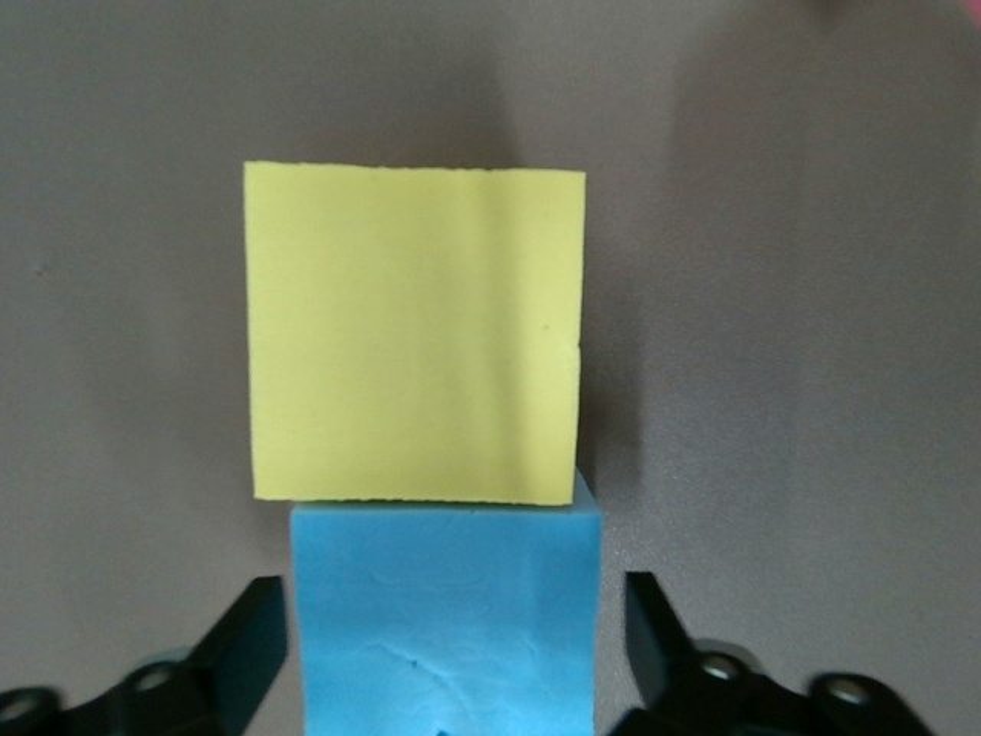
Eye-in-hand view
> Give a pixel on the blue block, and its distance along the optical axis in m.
(445, 614), 0.11 m
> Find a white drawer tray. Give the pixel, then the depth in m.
not in frame
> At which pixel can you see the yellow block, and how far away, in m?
(414, 330), 0.11 m
